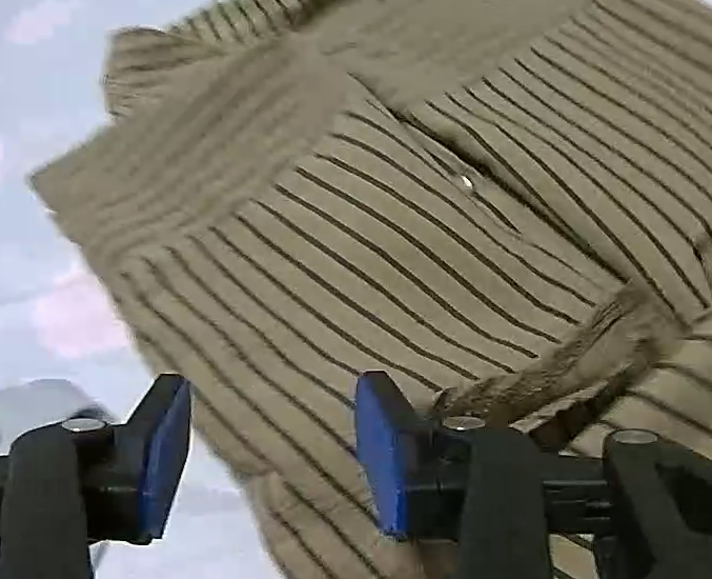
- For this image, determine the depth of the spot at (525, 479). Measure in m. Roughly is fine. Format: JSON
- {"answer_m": 0.09}
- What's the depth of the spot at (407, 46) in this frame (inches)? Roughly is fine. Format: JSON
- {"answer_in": 14}
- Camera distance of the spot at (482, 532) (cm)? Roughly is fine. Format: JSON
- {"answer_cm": 8}
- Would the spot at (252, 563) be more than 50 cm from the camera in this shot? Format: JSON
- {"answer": false}
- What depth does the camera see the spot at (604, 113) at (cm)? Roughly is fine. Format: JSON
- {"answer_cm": 32}
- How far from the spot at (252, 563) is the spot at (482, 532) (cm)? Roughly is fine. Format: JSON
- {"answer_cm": 19}
